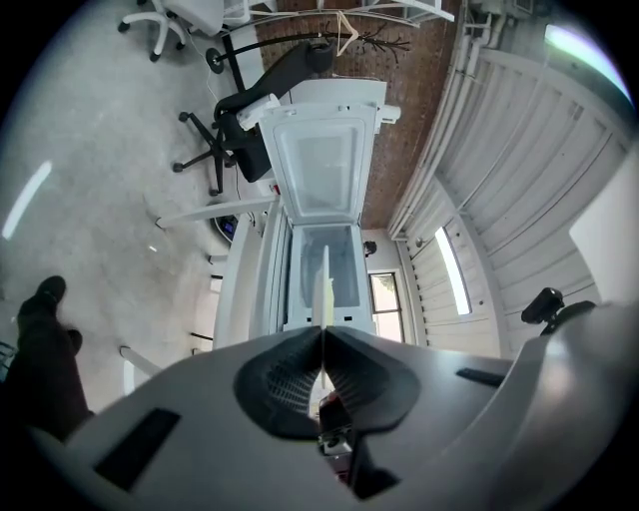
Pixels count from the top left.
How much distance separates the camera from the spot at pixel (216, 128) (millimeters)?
900
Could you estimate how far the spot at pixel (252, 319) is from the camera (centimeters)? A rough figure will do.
32
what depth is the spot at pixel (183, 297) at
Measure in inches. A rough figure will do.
29
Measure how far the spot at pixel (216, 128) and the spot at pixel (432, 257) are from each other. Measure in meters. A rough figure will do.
3.36
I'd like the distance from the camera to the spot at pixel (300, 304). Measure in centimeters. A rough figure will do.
39
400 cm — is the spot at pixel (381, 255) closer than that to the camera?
yep
